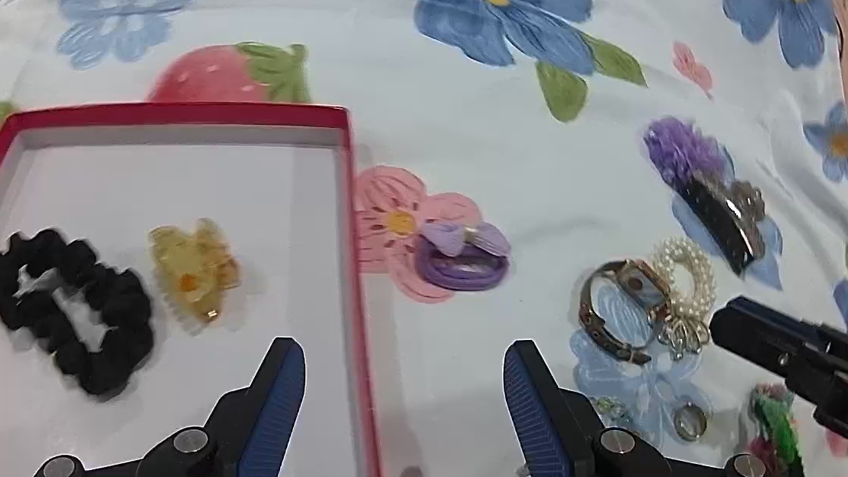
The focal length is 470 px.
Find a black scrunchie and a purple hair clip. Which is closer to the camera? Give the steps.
Black scrunchie: at (117, 295), depth ~ 17.6 cm
Purple hair clip: at (457, 256), depth ~ 24.7 cm
Comparison: 17.6 < 24.7
Closer: black scrunchie
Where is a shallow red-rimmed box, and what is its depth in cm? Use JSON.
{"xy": [104, 174], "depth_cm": 22.0}
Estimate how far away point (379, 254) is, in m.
0.236
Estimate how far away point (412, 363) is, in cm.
20.8
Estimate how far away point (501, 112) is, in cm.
31.2
